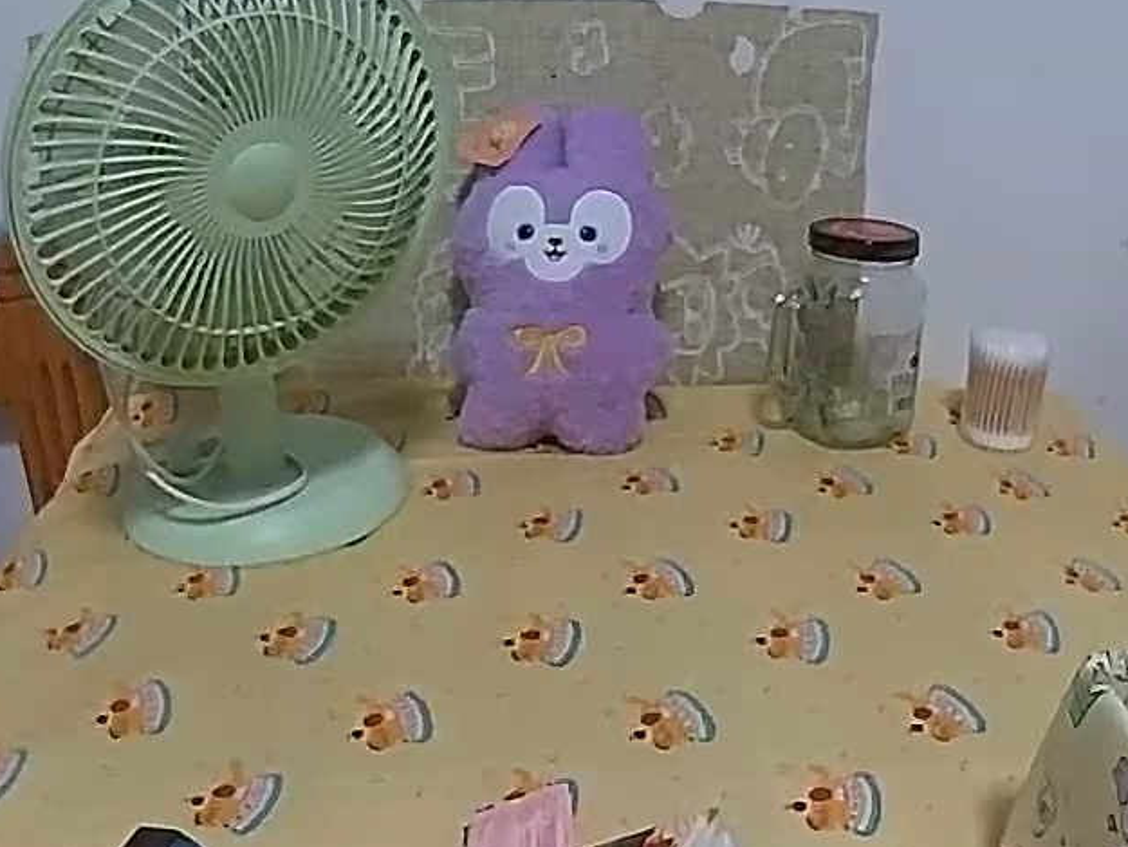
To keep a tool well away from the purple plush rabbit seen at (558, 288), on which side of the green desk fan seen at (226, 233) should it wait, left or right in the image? Left.
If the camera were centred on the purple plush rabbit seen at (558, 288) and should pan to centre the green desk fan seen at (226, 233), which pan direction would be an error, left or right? Right.
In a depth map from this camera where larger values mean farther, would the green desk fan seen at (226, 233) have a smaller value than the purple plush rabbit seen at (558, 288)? Yes.
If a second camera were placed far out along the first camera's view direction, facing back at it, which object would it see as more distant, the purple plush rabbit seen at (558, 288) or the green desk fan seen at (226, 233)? The green desk fan.
